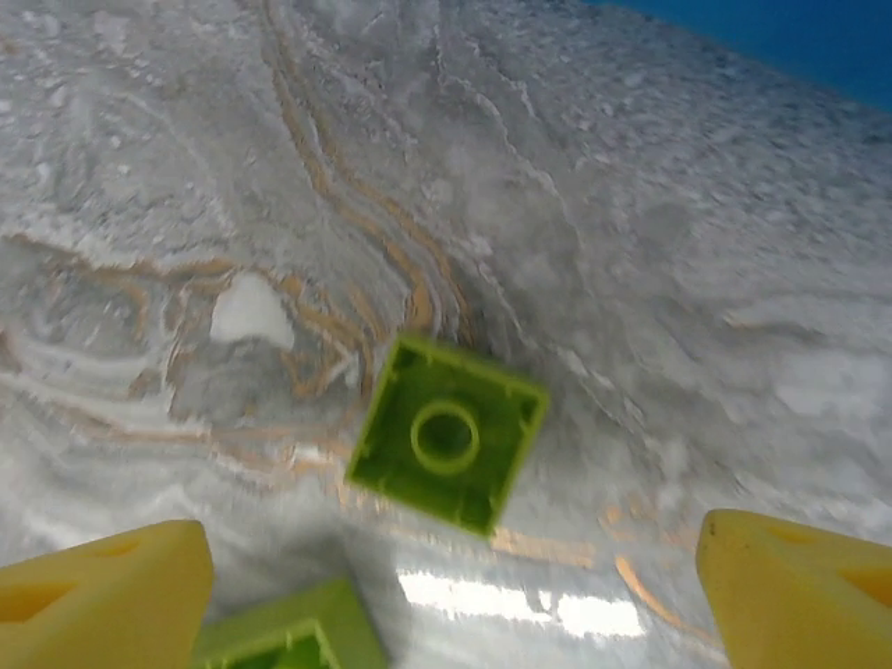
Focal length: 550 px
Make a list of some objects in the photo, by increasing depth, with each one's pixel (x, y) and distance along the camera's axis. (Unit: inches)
green plastic toy brick: [448, 434]; 4.5 in
green plastic toy brick: [326, 626]; 4.5 in

